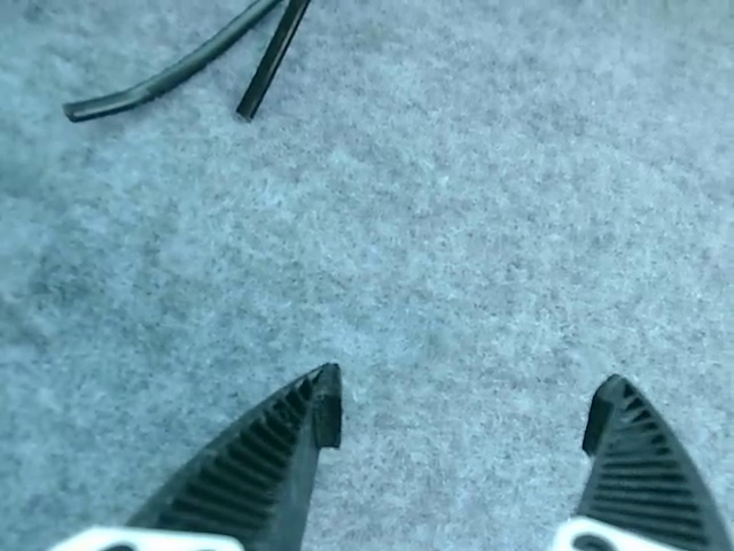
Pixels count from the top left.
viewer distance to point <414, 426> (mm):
150
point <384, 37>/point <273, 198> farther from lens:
point <384, 37>
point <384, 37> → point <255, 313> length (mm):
106
